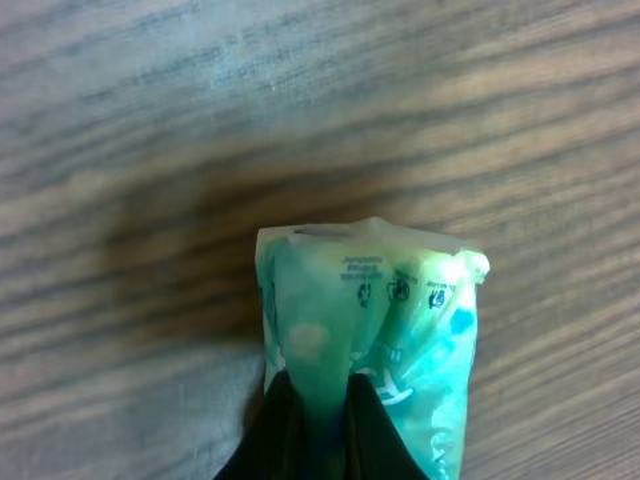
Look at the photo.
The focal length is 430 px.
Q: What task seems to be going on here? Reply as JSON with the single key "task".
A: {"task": "handling a small plastic packet with the gripper"}
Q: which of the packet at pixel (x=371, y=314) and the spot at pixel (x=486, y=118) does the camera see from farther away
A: The spot at pixel (x=486, y=118) is further away.
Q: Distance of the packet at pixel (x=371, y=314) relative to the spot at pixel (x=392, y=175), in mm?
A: Roughly 38 mm in a straight line.
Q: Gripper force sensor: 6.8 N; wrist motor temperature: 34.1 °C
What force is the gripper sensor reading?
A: The gripper force sensor reads 6.8 N.
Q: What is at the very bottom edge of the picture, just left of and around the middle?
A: Dark gripper tips
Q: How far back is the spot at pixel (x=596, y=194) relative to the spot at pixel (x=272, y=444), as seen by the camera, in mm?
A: Something like 51 mm.
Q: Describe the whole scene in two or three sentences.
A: A green and teal plastic packet with small dark printing is near the dark tips of a gripper. Behind it is a brownish-grey surface with a streaky wood-grain pattern. The picture is somewhat blurry, and a soft shadow falls on the surface.
